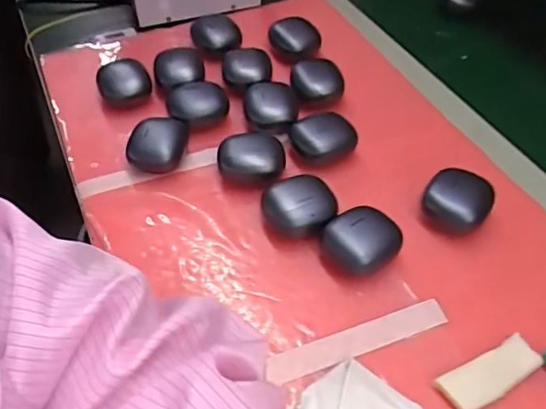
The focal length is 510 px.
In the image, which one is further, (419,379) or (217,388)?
(419,379)

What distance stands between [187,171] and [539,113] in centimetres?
140.7

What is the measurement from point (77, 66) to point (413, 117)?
358 mm

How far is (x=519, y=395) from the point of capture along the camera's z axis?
32.6 centimetres

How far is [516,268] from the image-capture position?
38.5cm

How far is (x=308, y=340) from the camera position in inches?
13.75

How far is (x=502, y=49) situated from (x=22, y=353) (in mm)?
1471

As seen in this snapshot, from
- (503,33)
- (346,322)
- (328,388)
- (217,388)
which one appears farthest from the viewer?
(503,33)

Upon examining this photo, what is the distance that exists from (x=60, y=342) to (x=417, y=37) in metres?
1.429

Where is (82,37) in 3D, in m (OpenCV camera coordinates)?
(-0.227, -0.199, 0.599)

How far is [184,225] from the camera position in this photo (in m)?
0.409

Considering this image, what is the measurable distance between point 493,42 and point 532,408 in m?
1.278

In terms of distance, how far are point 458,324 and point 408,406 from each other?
76 mm

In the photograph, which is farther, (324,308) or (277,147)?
(277,147)

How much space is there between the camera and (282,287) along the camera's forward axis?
37.4cm

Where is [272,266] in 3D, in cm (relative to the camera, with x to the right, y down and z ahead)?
(0.0, 4.7, 38.6)

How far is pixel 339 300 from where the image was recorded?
36.8 cm

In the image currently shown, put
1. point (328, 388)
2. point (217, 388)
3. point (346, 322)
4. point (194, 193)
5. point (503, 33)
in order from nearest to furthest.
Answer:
1. point (217, 388)
2. point (328, 388)
3. point (346, 322)
4. point (194, 193)
5. point (503, 33)

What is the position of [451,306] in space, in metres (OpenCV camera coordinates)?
(0.127, 0.073, 0.369)

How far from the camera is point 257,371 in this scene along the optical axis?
0.263 meters

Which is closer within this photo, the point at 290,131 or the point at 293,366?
the point at 293,366

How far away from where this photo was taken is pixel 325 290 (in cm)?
37.2

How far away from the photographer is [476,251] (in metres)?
0.393
